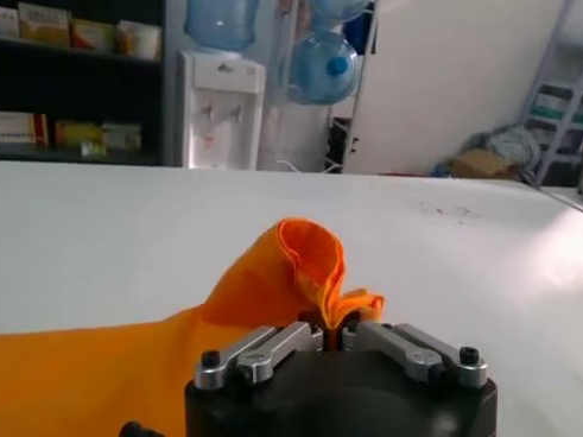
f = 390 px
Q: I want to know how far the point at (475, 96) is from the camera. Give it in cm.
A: 226
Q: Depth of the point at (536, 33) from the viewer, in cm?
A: 218
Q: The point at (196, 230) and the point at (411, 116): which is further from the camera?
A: point at (411, 116)
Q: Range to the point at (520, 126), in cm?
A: 235
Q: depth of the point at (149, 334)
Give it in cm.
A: 27
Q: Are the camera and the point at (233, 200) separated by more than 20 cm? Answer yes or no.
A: yes
